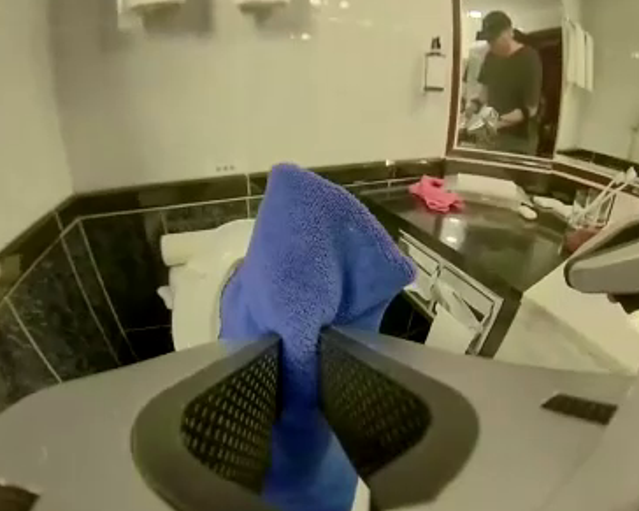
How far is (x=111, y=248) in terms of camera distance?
0.601 metres

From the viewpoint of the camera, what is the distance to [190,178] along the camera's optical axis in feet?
1.944

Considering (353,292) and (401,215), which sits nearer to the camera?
(353,292)

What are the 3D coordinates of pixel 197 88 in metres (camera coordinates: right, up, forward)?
(-0.280, 0.375, 0.488)

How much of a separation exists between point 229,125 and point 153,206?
285mm

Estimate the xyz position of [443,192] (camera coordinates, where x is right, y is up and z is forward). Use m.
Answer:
(0.369, 0.175, 0.738)

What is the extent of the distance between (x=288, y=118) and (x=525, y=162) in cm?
81.2

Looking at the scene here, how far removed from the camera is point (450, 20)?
61.3cm

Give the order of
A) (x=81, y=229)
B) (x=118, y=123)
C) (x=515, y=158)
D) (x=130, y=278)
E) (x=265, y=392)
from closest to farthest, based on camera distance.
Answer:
(x=265, y=392)
(x=118, y=123)
(x=81, y=229)
(x=130, y=278)
(x=515, y=158)

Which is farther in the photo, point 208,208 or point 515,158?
point 515,158

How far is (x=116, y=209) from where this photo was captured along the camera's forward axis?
55.6 cm

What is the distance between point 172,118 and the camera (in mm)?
502

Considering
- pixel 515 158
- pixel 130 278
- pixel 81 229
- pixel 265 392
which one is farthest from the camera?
pixel 515 158

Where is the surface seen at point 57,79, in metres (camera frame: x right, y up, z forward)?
(-0.594, 0.364, 0.341)

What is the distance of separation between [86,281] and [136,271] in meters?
0.139

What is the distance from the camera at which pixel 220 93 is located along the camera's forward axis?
514mm

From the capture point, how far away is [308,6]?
1.541ft

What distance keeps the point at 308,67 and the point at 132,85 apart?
0.431 m

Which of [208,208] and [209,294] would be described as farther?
[208,208]

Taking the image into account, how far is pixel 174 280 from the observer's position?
617mm

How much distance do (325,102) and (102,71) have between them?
1.836 ft

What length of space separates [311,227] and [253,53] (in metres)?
0.617

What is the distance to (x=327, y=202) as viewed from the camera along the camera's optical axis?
10.3 cm
